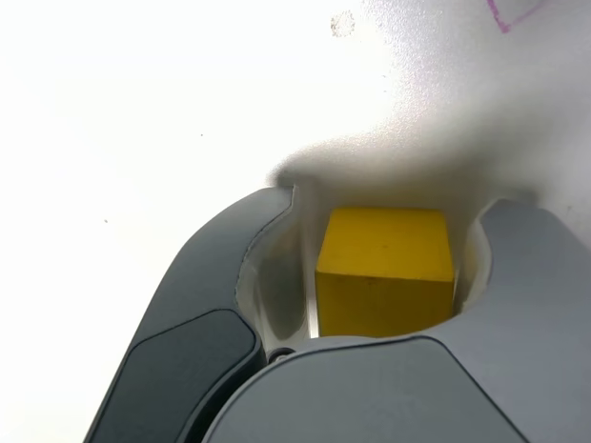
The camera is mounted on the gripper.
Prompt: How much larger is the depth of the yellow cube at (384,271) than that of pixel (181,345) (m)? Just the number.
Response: 0.038

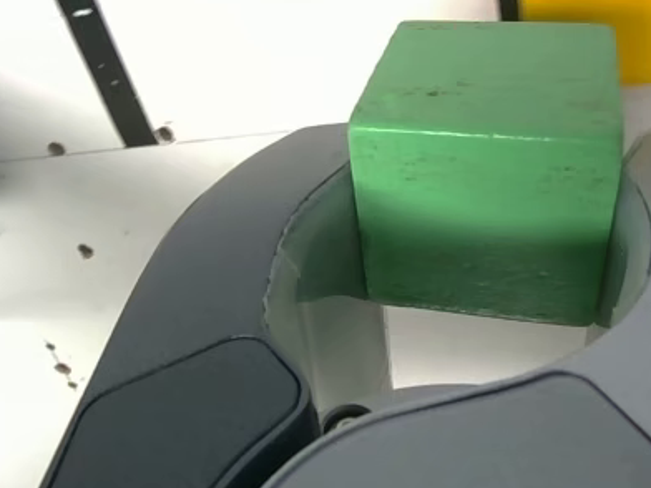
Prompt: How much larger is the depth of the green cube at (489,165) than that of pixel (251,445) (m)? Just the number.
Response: 0.027

